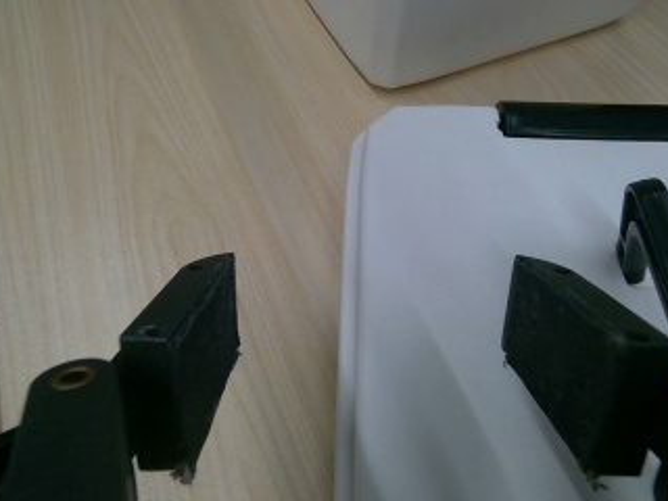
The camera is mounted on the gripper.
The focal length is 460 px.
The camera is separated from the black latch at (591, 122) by 17.0 cm.
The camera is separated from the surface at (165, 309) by 7.6 cm.
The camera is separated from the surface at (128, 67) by 22.7 cm.
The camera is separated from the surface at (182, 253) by 17.7 cm.
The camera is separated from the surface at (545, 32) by 22.3 cm.
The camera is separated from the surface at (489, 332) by 12.7 cm.
